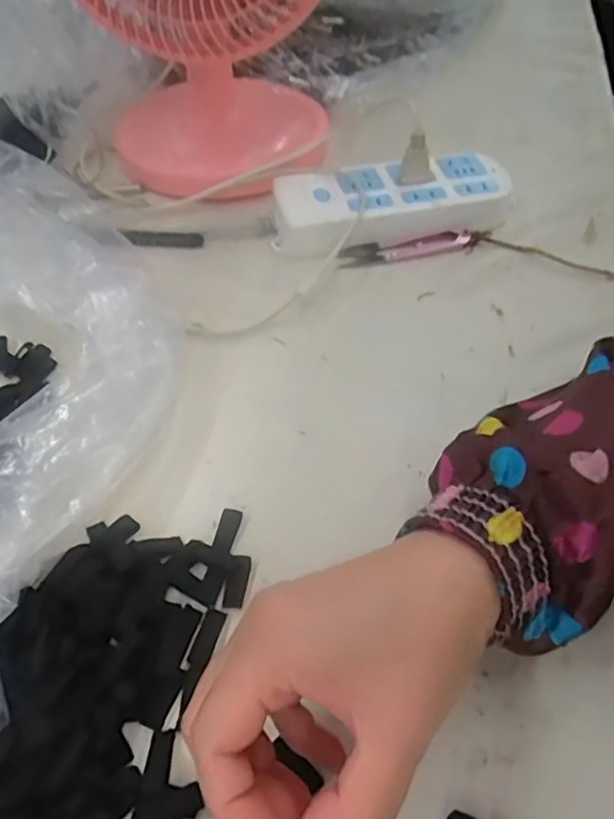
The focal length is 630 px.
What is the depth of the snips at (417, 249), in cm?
47.5
